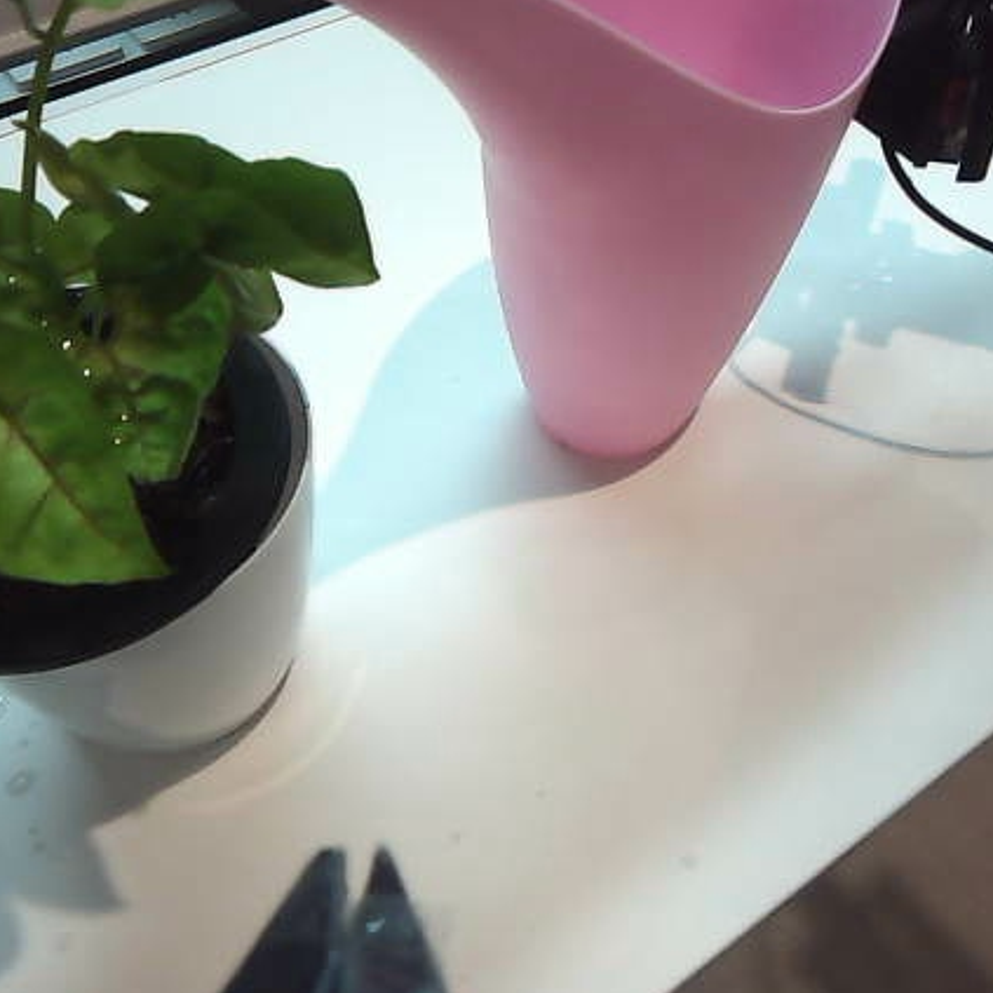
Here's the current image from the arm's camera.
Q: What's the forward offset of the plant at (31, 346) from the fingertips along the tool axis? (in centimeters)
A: 13.4 cm
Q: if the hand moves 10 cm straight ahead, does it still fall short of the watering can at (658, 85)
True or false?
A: true
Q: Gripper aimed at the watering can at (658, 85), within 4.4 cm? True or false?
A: false
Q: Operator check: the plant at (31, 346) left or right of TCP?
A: left
